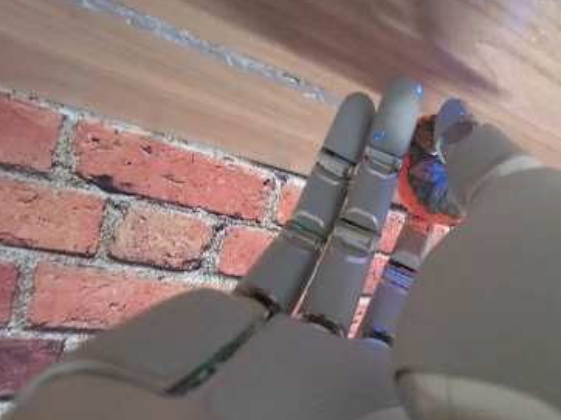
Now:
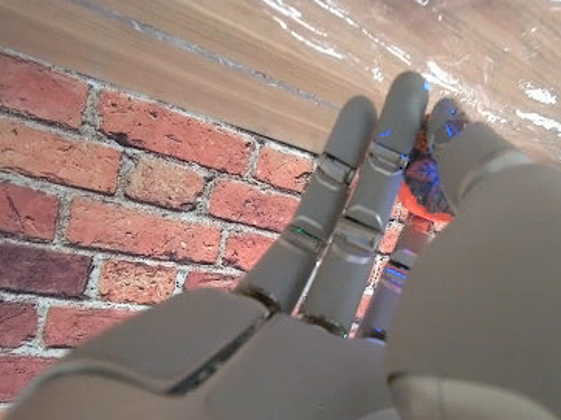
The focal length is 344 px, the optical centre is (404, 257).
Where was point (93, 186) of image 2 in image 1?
[66, 247]
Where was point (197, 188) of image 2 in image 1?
[204, 240]
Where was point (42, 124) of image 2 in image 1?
out of view
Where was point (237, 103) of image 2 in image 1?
[256, 128]
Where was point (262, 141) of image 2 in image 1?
[284, 177]
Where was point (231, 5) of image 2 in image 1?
out of view
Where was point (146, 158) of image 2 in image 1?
[138, 206]
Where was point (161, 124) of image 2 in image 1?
[158, 162]
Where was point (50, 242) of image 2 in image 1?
[4, 326]
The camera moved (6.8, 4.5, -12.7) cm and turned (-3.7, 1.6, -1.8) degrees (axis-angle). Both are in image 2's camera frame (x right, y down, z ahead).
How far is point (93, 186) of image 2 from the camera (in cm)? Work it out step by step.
Match in image 1: (66, 247)
Lens distortion: small, but non-square pixels can throw off triangulation
Estimated depth ≈ 46.2 cm
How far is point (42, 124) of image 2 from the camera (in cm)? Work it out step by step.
Match in image 1: out of view, so can't triangulate
Estimated depth ≈ 43.0 cm
